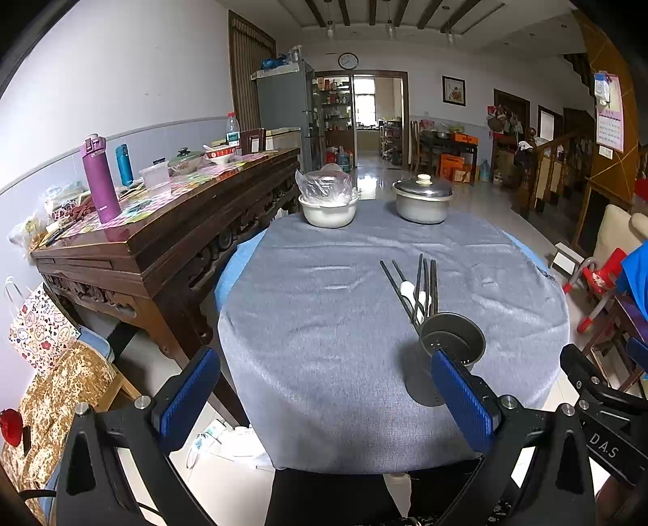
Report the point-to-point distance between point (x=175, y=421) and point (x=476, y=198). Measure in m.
3.71
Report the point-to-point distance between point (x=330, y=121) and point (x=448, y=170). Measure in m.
2.35
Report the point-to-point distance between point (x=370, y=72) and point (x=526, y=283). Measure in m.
4.74
